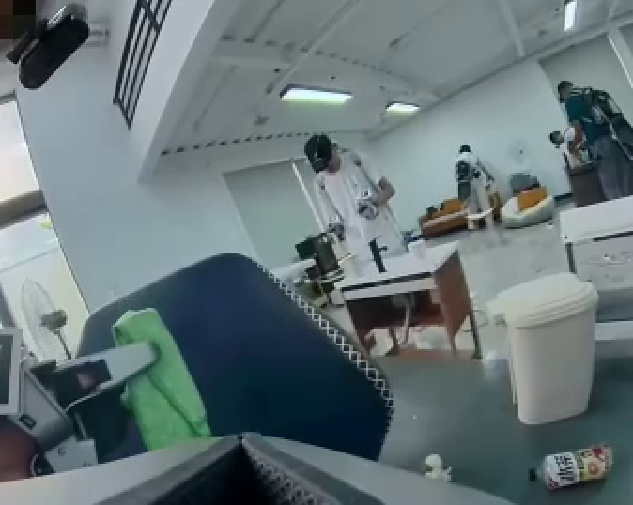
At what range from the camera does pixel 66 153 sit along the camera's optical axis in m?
2.618

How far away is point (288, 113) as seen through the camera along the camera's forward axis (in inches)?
162.95

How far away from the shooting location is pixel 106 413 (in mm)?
184

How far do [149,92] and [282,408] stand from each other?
3033mm

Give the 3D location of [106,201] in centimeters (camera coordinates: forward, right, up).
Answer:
(285.5, -247.5, 70.9)

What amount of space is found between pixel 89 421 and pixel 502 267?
3.923m

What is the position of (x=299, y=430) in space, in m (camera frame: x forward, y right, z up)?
(0.252, -0.010, -0.176)

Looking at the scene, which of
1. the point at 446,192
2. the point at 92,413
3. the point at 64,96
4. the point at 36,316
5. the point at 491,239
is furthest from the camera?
the point at 446,192

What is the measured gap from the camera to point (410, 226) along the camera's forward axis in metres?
6.474

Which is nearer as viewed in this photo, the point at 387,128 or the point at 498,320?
the point at 498,320

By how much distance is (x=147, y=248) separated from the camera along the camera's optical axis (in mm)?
3077

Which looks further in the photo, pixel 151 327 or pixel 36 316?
pixel 36 316

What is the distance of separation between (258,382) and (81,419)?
0.578ft

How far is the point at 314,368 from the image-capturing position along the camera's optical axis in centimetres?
26.6

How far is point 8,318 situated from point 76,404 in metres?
3.731

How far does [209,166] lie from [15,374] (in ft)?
14.002

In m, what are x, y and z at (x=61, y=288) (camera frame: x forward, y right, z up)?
(2.465, -2.944, -0.324)

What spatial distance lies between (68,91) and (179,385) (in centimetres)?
462.3

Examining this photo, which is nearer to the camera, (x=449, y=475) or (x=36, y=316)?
(x=449, y=475)

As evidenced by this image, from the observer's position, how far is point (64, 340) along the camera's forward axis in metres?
1.722

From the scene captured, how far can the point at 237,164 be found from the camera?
168.83 inches

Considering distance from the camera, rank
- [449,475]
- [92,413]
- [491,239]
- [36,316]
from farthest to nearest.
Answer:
1. [491,239]
2. [36,316]
3. [449,475]
4. [92,413]

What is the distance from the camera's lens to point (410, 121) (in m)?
5.431
